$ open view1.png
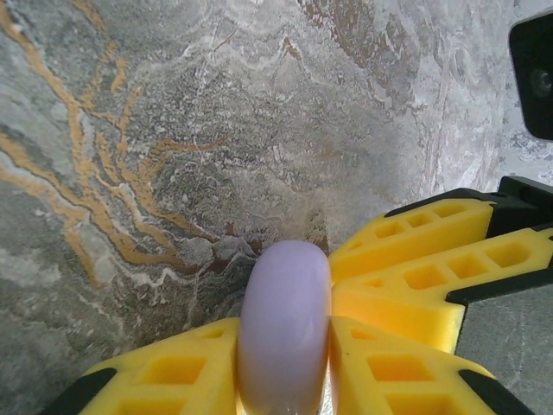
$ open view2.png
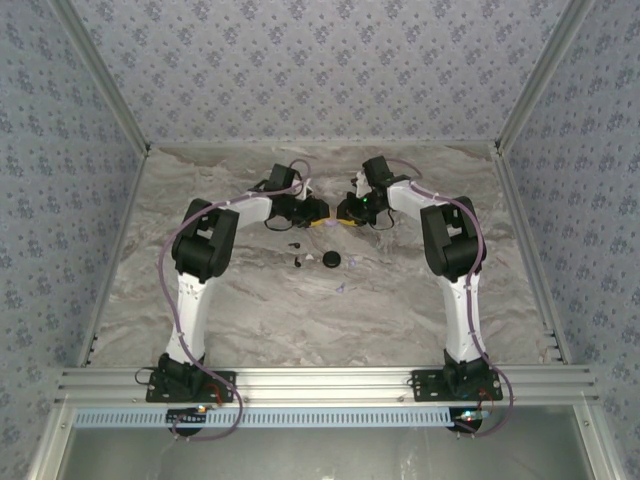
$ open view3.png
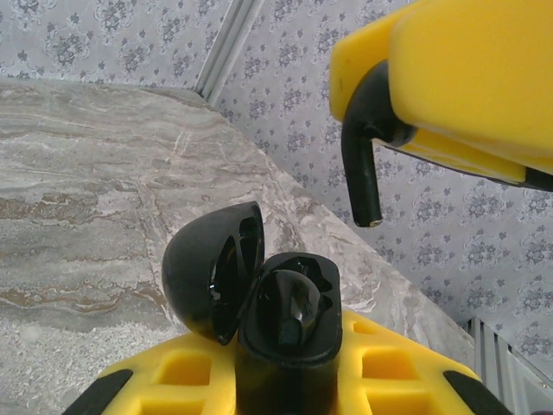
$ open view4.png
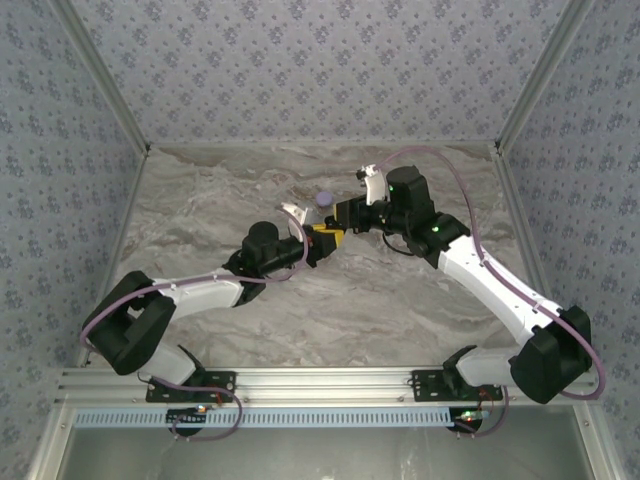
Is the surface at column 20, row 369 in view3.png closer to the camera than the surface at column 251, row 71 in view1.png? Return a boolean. false
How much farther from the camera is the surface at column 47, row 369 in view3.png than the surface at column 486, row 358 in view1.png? 14.1 centimeters
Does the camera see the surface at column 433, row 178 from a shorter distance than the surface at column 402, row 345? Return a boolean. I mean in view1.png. false
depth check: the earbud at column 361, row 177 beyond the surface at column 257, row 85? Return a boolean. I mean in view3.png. false
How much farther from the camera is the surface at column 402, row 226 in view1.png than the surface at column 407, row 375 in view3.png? 6.3 centimeters
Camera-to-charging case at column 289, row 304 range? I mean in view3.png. 6.3 centimeters
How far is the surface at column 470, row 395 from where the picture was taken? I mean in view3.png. 5.5 centimeters
